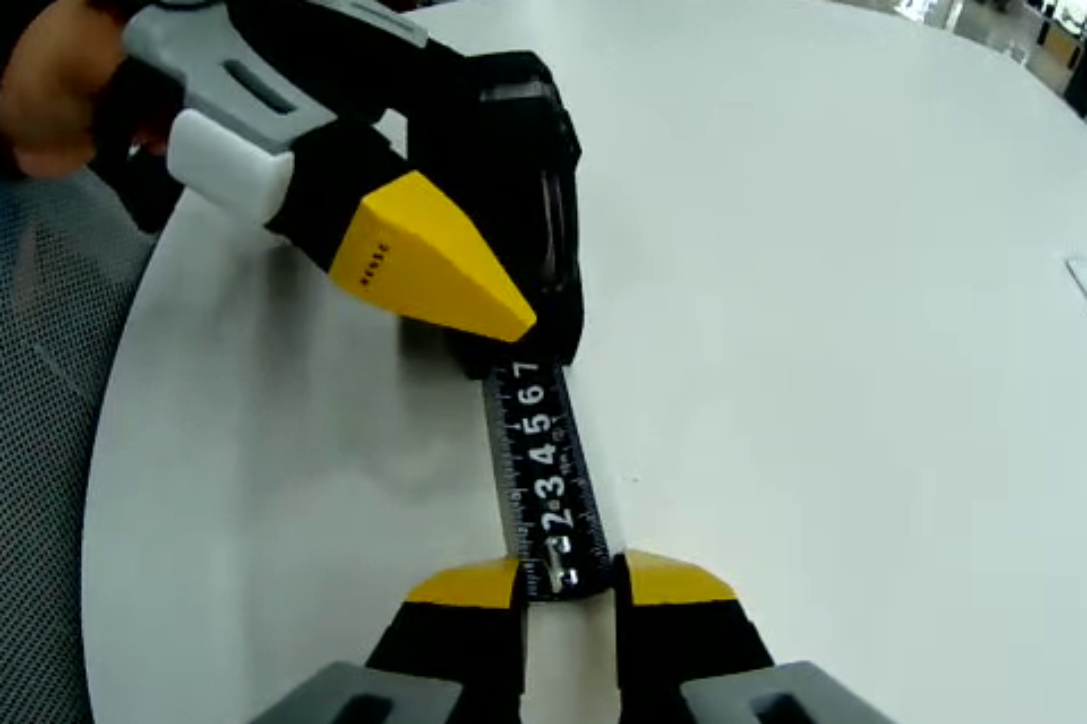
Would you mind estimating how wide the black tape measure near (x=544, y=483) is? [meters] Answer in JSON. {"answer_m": 0.024}
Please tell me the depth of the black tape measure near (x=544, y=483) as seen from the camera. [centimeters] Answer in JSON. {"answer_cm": 12.2}
